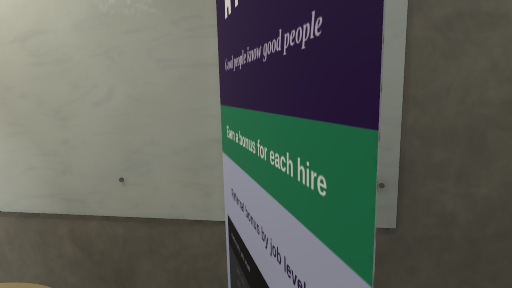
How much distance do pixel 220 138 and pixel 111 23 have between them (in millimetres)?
560

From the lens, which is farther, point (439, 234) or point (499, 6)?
point (439, 234)

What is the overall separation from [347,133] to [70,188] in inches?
49.00

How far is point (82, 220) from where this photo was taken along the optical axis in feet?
4.137

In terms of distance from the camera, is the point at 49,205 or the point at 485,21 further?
the point at 49,205

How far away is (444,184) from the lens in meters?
1.017

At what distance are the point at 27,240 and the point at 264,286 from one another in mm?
1182

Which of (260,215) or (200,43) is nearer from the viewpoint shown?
(260,215)

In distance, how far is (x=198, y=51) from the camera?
106.4 centimetres

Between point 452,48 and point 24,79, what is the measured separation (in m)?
1.509

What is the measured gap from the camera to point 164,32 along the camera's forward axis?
1.072m

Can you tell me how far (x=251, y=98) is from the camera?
68.1 centimetres

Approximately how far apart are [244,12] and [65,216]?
112.3 cm

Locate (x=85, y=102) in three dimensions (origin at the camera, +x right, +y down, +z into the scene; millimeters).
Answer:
(-640, -156, 1163)

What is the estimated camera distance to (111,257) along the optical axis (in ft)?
4.161

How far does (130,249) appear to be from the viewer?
49.12 inches

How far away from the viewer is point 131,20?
108.3 cm

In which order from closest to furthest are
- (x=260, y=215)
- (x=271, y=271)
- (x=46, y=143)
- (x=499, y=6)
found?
(x=271, y=271), (x=260, y=215), (x=499, y=6), (x=46, y=143)

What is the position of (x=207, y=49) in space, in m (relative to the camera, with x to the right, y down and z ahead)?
(-0.166, -0.323, 1.058)

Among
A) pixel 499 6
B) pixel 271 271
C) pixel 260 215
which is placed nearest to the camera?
pixel 271 271

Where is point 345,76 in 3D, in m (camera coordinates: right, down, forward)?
(0.096, -0.072, 0.332)

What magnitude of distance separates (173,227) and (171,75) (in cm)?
57.6

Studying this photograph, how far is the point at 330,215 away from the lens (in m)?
0.384
